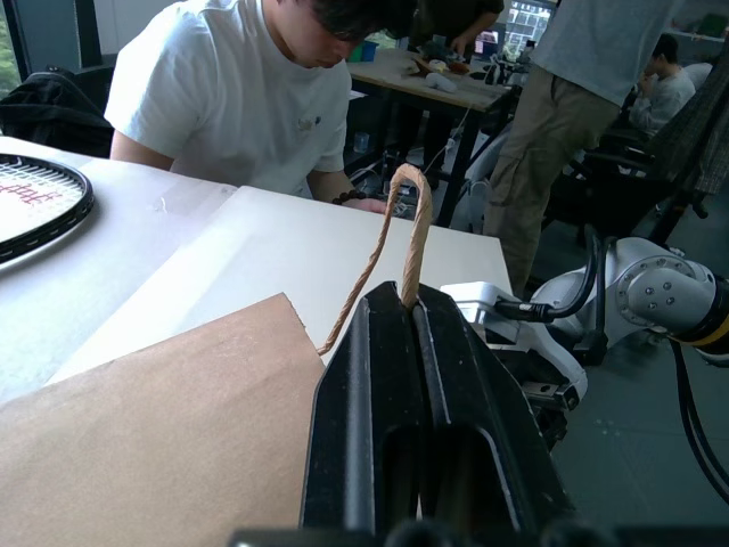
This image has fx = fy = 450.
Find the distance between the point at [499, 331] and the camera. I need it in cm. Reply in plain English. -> Its depth is about 26.8 centimeters.
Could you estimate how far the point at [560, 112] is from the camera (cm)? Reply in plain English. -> I'd estimate 122.0 centimeters.
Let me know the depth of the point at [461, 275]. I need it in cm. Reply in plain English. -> I'd say 49.8 centimeters.
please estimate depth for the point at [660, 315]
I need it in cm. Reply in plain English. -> It's 30.0 centimeters away.
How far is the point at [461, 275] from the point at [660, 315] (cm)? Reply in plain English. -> Somewhere around 22.0 centimeters.
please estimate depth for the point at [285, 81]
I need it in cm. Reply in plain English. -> 75.0 centimeters, roughly.
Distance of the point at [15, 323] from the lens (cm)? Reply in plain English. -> Approximately 32.0 centimeters.
